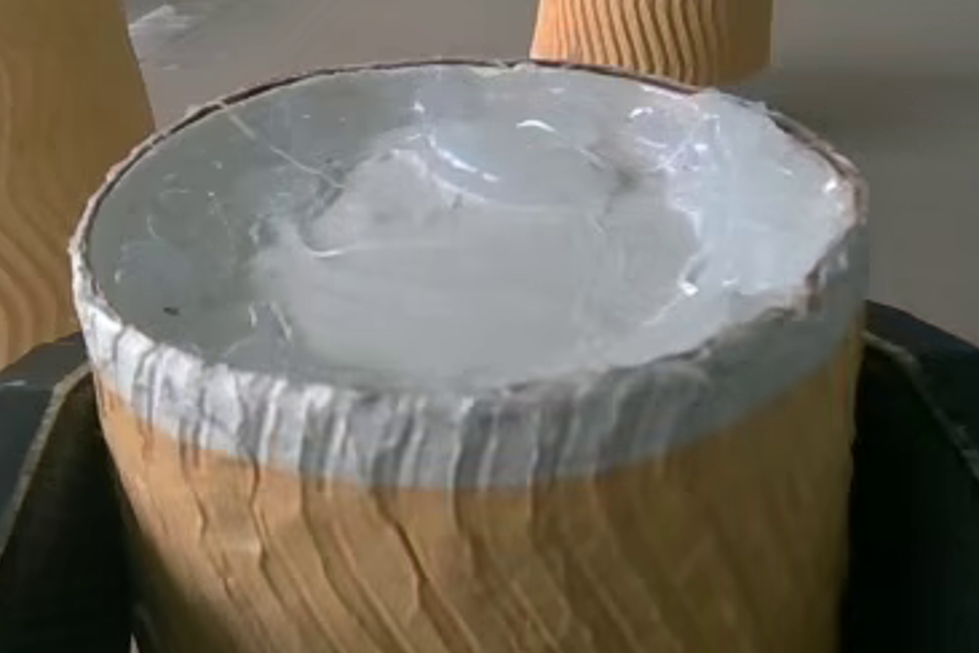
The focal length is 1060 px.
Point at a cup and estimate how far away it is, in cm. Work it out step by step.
Location: (472, 351)
Endpoints: (127, 491), (846, 491)
Size in pixels = 846 - 127 = 719 px
Real size ≈ 4.7 cm
Distance = focal length * real size / size in pixels = 1060 * 4.7 / 719 = 6.9 cm
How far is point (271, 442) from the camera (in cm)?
6.0
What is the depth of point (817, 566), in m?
0.07
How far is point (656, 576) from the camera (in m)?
0.06
